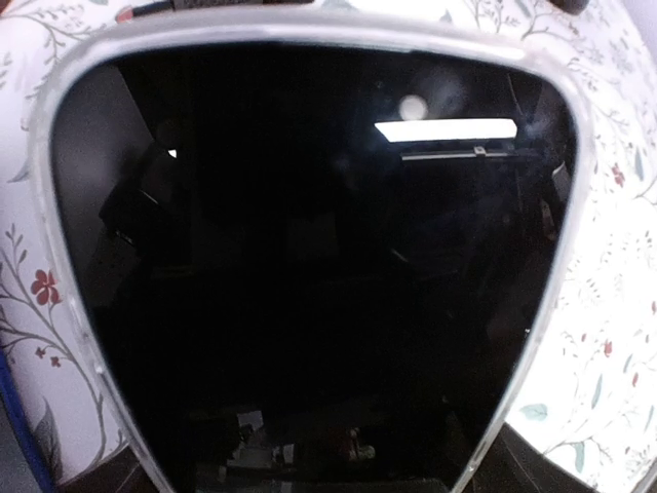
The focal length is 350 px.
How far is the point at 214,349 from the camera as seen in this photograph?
97 millimetres

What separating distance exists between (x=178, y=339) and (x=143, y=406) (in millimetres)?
27

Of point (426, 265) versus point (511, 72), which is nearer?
point (426, 265)

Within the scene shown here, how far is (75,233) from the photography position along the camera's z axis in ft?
0.308

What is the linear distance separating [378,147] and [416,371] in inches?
3.11

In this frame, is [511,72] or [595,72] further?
[595,72]

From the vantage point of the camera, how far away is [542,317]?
0.140 m

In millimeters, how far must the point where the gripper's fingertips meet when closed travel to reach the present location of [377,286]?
44

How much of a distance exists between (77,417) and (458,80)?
20.5 cm

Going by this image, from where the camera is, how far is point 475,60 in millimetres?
152

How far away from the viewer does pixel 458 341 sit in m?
0.120

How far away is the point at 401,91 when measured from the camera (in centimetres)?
13.2

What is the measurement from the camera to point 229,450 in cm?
9.2

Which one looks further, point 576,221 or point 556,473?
point 576,221

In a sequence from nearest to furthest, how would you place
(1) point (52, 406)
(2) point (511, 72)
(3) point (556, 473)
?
(3) point (556, 473) → (1) point (52, 406) → (2) point (511, 72)

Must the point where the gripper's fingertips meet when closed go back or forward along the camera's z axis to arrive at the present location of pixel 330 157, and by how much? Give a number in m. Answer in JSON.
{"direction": "forward", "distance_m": 0.020}

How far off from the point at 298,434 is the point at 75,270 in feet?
0.289

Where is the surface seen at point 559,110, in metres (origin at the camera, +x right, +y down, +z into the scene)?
(0.143, -0.080, 0.170)

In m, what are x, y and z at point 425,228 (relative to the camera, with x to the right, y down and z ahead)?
(0.036, -0.005, 0.121)

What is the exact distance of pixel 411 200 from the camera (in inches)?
4.76

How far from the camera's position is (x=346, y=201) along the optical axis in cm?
11.2

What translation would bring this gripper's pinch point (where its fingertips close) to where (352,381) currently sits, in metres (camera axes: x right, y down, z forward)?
(0.008, -0.008, 0.010)

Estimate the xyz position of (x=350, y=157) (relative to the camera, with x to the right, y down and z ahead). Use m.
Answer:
(0.009, -0.028, 0.116)

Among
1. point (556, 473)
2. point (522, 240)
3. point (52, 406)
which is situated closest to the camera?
point (556, 473)

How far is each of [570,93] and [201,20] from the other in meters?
0.217

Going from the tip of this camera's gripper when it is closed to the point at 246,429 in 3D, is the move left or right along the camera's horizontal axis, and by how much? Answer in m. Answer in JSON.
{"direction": "left", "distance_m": 0.024}

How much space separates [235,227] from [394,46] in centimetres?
10.7
